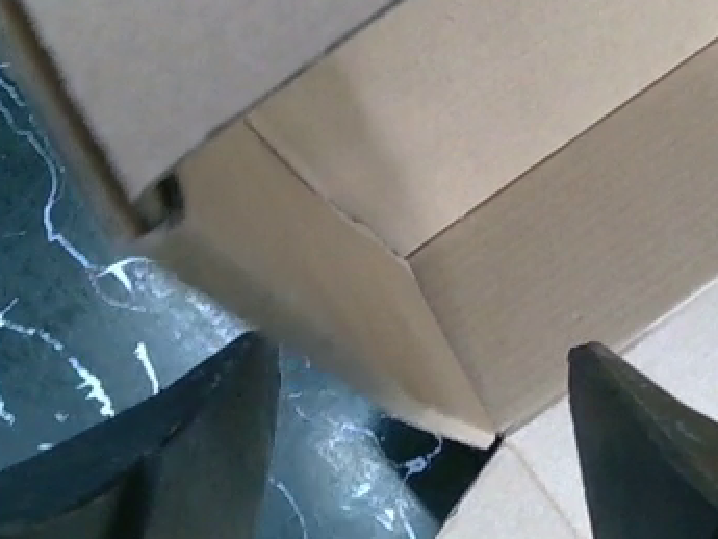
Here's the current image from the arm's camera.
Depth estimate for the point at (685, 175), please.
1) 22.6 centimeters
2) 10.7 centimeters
1)
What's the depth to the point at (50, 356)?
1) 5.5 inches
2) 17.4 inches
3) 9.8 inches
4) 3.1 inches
3)
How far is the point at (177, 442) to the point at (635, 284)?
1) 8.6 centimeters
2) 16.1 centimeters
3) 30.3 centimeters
2)
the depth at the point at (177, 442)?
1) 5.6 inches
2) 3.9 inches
2)
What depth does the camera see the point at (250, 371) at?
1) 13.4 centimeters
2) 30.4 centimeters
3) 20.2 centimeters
1)
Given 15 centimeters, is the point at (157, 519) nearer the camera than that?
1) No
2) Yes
2)
